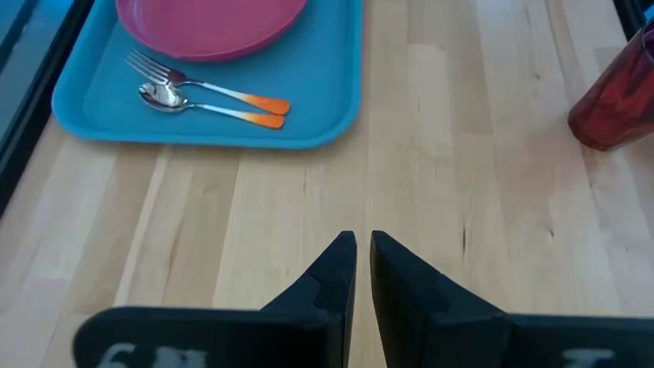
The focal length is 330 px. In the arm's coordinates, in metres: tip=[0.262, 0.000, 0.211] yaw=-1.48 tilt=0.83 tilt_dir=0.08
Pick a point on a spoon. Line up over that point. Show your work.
Spoon: pixel (165, 97)
Going straight down, the gripper lands at: (340, 319)
Error right in the picture ≈ -0.199 m
Error up in the picture ≈ 0.234 m
Picture right, in the arm's axes = (cos(yaw), sin(yaw)) = (cos(-1.48), sin(-1.48)) = (0.091, -0.996)
Picture up, in the arm's axes = (-sin(yaw), cos(yaw)) = (0.996, 0.091)
Move = error right × picture right + error up × picture up = -0.199 × (0.091, -0.996) + 0.234 × (0.996, 0.091) = (0.215, 0.219) m
New position = tip + move = (0.262, 0.000) + (0.215, 0.219) = (0.477, 0.219) m
Length of the move = √(0.215² + 0.219²) = 0.307 m
Lined up before the move (within 0.02 m)? 0.307 ≥ 0.02, so no
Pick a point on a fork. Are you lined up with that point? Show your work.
Fork: pixel (161, 75)
Going straight down, the gripper lands at: (340, 319)
Error right in the picture ≈ -0.216 m
Error up in the picture ≈ 0.278 m
Picture right, in the arm's axes = (cos(yaw), sin(yaw)) = (cos(-1.48), sin(-1.48)) = (0.091, -0.996)
Picture up, in the arm's axes = (-sin(yaw), cos(yaw)) = (0.996, 0.091)
Move = error right × picture right + error up × picture up = -0.216 × (0.091, -0.996) + 0.278 × (0.996, 0.091) = (0.257, 0.240) m
New position = tip + move = (0.262, 0.000) + (0.257, 0.240) = (0.519, 0.240) m
Length of the move = √(0.257² + 0.240²) = 0.352 m
Lined up (within 0.02 m)? 0.352 ≥ 0.02, so no
